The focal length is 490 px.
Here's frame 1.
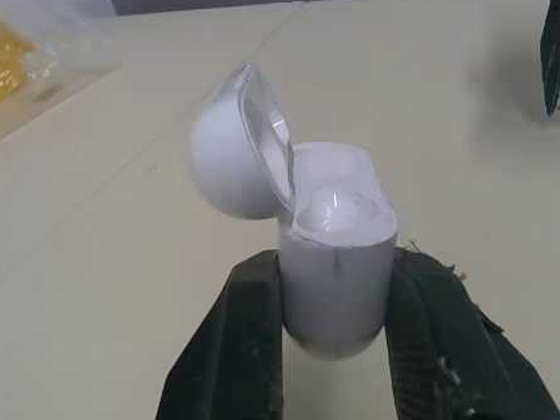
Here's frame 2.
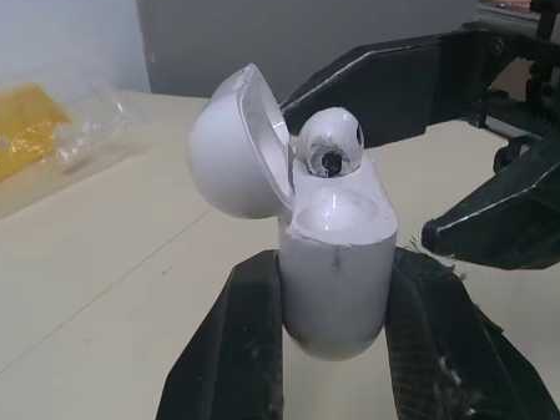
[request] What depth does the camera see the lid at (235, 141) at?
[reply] Roughly 77 millimetres
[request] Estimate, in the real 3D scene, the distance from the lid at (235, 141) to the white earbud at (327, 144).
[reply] Roughly 17 millimetres
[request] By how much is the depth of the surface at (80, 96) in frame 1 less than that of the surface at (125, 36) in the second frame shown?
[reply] 360 millimetres
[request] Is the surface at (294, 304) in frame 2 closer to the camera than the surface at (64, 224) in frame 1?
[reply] Yes
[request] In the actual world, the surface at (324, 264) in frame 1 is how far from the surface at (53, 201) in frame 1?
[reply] Roughly 288 millimetres
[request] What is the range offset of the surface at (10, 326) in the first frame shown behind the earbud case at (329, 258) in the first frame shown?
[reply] Roughly 150 millimetres
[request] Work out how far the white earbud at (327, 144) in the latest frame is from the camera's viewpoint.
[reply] Roughly 85 millimetres
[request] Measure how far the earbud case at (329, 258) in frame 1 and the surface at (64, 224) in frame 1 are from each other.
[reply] Roughly 255 millimetres
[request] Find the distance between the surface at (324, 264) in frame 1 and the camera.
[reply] Roughly 78 millimetres
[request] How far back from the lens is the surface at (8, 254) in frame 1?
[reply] Roughly 276 millimetres
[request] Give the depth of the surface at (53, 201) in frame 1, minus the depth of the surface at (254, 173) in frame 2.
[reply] 241 millimetres
